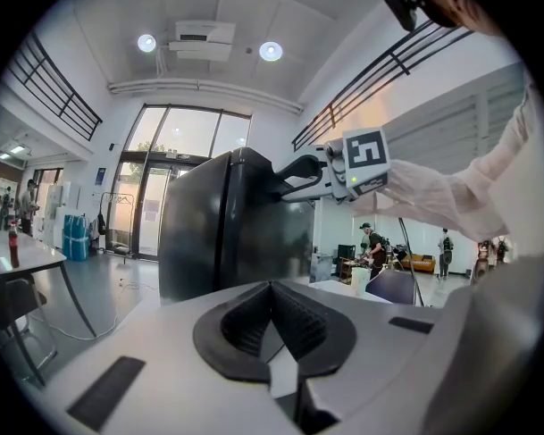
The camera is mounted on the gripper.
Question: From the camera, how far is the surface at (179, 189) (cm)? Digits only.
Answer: 31.0

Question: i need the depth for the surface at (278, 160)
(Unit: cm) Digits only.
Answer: 362.2

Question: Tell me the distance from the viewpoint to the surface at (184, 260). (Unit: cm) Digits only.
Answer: 25.3

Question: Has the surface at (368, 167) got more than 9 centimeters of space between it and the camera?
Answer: yes

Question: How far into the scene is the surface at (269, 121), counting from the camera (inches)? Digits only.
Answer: 141.7

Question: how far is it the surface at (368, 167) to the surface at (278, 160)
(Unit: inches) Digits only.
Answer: 149.9

